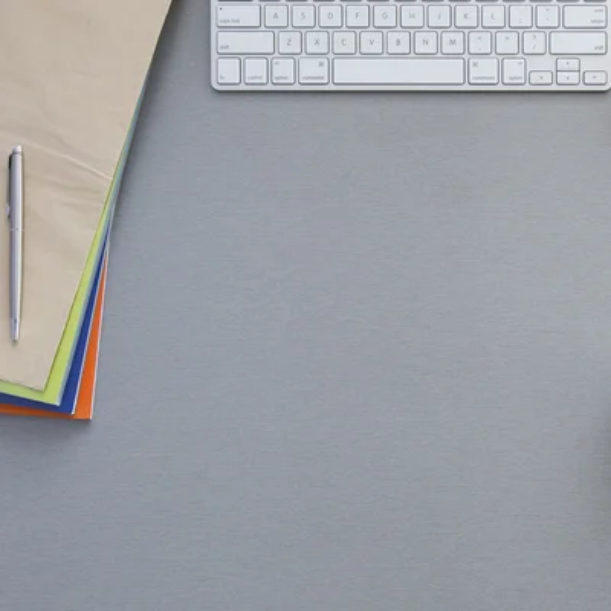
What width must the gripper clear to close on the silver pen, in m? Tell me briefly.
Around 0.009 m across.
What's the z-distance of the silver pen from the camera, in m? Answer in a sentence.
Its depth is about 0.963 m.
